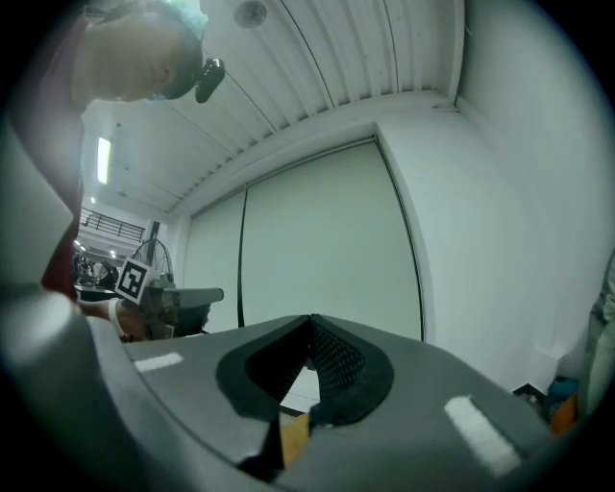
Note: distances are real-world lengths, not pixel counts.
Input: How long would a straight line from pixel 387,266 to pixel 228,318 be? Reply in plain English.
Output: The actual distance between pixel 387,266 and pixel 228,318 is close to 5.9 ft.
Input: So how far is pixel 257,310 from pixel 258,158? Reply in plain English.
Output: Going straight from pixel 257,310 to pixel 258,158 covers 5.8 ft.
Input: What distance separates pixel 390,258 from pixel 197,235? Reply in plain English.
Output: In the real scene, pixel 390,258 and pixel 197,235 are separated by 9.6 ft, point to point.
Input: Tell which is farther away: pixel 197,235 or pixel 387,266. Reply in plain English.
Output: Comparing pixel 387,266 and pixel 197,235, the more distant object is pixel 197,235.
